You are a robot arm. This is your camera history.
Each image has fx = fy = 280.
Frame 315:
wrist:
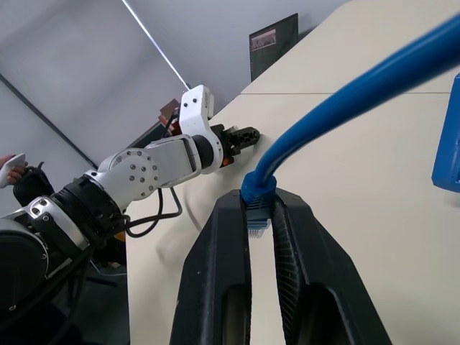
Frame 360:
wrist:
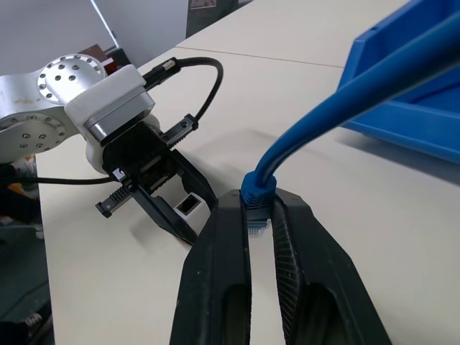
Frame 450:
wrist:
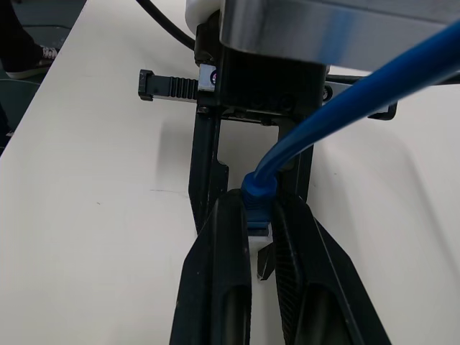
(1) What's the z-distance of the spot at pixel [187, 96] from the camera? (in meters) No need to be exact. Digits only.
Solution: 0.13
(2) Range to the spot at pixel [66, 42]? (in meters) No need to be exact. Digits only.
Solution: 0.21
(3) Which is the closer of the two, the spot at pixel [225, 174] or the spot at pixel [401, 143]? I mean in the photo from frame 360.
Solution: spot at pixel [401, 143]
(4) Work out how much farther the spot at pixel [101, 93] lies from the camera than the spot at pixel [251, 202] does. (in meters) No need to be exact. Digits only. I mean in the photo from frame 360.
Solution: 0.07
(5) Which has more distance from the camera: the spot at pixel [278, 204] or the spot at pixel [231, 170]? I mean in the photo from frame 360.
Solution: spot at pixel [231, 170]
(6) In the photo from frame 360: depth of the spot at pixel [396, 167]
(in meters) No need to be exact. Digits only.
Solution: 0.20
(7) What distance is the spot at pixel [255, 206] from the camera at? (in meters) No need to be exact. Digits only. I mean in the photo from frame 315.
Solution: 0.09
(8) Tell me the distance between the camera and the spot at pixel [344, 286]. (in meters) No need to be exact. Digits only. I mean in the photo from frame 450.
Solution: 0.06
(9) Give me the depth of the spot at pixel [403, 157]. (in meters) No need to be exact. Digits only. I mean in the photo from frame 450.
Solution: 0.20
